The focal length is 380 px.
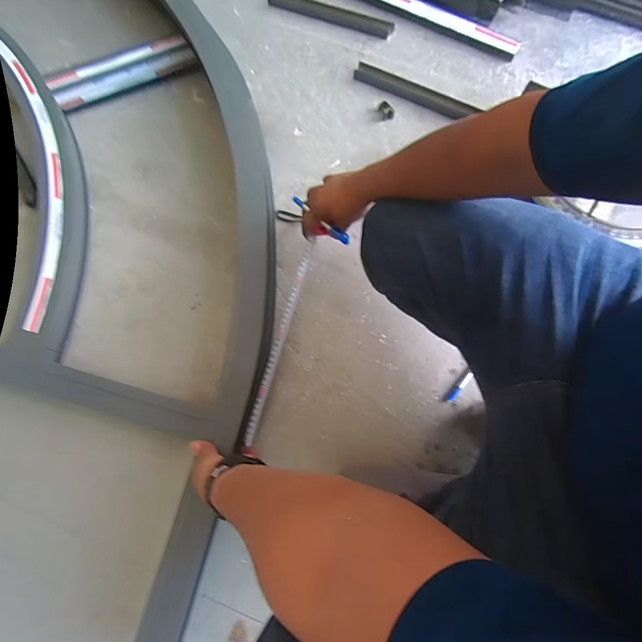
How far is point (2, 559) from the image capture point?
1.973 feet

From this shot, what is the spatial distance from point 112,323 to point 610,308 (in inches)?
29.80

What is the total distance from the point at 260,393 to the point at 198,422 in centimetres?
10.5

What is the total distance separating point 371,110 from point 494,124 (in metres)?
0.60

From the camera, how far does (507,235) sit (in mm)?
426

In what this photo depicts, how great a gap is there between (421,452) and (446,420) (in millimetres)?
70

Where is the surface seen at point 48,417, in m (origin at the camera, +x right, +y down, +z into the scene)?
(-0.481, 0.170, 0.678)

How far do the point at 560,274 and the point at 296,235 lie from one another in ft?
1.65

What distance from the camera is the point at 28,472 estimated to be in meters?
0.65

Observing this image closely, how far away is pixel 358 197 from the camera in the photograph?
561 mm

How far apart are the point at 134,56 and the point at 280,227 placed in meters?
0.51

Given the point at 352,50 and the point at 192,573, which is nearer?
the point at 192,573

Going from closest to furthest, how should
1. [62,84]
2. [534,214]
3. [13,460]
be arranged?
[534,214] → [13,460] → [62,84]

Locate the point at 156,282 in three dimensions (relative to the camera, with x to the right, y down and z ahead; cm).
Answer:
(-32.2, -7.6, 75.3)

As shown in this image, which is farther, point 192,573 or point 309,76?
point 309,76

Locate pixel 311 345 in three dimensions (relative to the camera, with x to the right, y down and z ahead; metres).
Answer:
(-0.017, 0.045, 0.711)

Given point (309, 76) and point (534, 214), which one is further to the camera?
point (309, 76)

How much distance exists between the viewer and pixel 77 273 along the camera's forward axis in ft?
2.41

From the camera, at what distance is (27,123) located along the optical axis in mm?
761

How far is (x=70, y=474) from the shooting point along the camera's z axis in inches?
25.48

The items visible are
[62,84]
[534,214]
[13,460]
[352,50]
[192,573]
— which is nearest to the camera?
[534,214]

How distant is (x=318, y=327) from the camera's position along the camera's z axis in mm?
724

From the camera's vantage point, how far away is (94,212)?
78.9 cm
